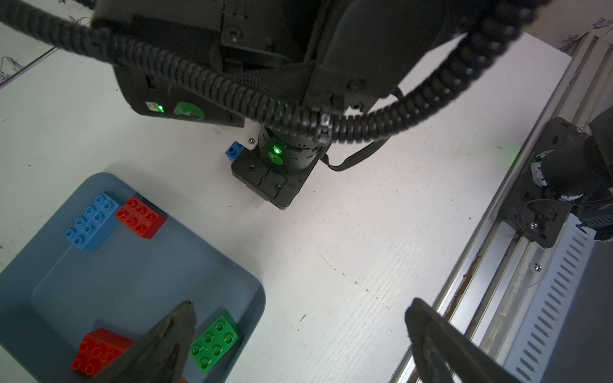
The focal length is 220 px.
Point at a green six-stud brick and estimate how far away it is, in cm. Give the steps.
Pixel: (215, 345)
Edges: (204, 332), (226, 353)
Apparent size = √((226 - 204)² + (353 - 332)²) = 30 px
True size ≈ 3.3 cm
Depth = focal length · true size / apparent size = 220 · 3.3 / 30 = 24.2 cm
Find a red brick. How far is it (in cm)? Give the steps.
Pixel: (140, 217)
Edges: (124, 205), (157, 231)
Apparent size = √((157 - 124)² + (231 - 205)²) = 42 px
True size ≈ 5.2 cm
Depth = focal length · true size / apparent size = 220 · 5.2 / 42 = 27.2 cm
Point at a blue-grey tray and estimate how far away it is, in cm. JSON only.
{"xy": [132, 281], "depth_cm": 27.4}
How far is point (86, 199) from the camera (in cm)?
27.7
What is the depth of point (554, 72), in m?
0.379
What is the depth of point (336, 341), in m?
0.261
